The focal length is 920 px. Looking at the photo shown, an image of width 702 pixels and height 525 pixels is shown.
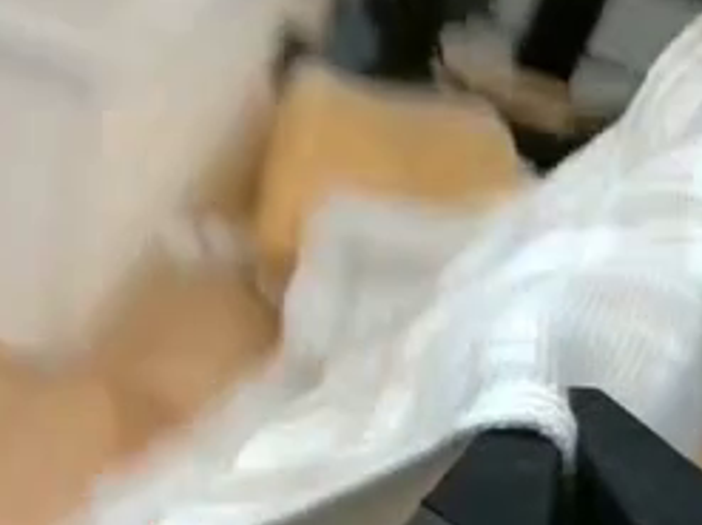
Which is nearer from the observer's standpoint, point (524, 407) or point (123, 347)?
point (524, 407)

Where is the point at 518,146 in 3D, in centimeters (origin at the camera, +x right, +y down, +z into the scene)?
(15.0, -10.4, 80.8)

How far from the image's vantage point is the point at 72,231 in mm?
458

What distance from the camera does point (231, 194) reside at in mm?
690

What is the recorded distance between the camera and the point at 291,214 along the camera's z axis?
2.108 ft

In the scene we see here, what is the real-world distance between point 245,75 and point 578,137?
326mm

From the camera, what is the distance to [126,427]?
0.519 m

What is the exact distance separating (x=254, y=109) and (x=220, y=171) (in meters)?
0.072

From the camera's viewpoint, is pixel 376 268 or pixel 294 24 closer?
pixel 376 268

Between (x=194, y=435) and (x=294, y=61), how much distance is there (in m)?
0.405

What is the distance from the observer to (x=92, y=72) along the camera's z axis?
38.9 cm

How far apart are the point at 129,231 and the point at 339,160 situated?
0.221 meters

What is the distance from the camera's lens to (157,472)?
0.500 meters

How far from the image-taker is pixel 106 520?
0.467 m

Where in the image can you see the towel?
(609,288)

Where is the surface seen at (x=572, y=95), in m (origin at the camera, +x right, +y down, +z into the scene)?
(0.219, -0.165, 0.888)

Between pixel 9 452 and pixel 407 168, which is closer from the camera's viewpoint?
pixel 9 452

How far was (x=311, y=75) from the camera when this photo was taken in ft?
2.606
